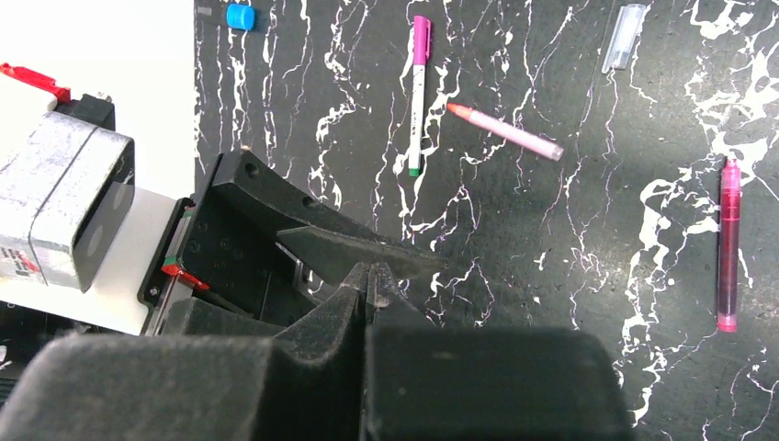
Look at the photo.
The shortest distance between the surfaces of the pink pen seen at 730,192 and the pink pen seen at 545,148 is 10.2 centimetres.
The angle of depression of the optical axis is 55°.
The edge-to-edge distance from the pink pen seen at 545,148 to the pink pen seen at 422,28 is 2.4 centimetres.
